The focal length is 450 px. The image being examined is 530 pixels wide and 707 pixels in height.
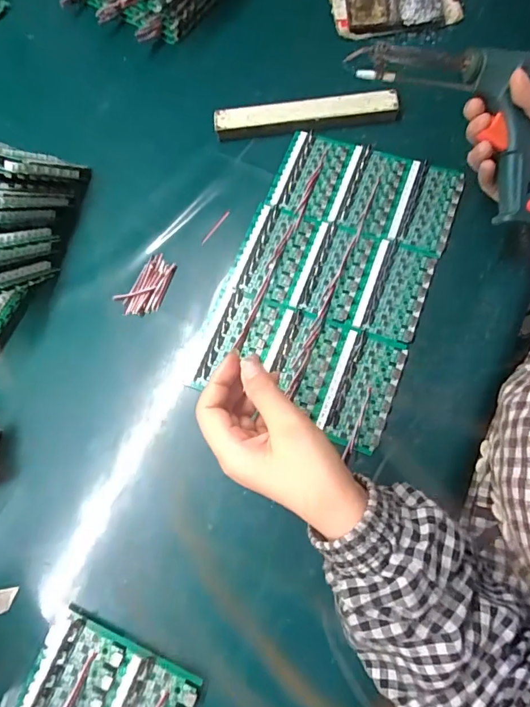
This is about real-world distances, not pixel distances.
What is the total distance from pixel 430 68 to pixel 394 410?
11.36 inches

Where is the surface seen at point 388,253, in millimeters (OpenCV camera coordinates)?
(122, -99, 438)

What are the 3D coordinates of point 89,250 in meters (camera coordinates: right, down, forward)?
(-0.187, -0.111, 0.483)

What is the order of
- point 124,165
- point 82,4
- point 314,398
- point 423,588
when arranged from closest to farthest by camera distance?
point 423,588 → point 314,398 → point 124,165 → point 82,4

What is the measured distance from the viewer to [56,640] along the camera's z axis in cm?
35.9

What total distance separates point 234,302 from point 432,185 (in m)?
0.239

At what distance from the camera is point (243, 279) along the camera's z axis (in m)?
0.444

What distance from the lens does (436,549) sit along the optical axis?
0.914 feet

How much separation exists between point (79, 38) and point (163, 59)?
0.134m

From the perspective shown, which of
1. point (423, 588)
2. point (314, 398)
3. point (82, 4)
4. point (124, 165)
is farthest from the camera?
point (82, 4)

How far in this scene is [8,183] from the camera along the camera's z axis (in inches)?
16.21

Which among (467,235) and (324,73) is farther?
(324,73)

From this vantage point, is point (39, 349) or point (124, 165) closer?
point (39, 349)

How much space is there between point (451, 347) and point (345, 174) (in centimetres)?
21.2

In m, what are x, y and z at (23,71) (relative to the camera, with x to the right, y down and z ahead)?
(-0.297, -0.349, 0.555)

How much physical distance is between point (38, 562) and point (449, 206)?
0.502 m

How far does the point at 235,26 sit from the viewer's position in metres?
0.547

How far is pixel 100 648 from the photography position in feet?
1.167

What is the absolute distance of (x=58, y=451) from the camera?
418mm

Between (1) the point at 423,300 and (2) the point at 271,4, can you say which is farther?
(2) the point at 271,4

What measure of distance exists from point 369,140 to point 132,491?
16.96 inches

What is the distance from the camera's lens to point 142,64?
20.83 inches

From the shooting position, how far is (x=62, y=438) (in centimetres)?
42.0
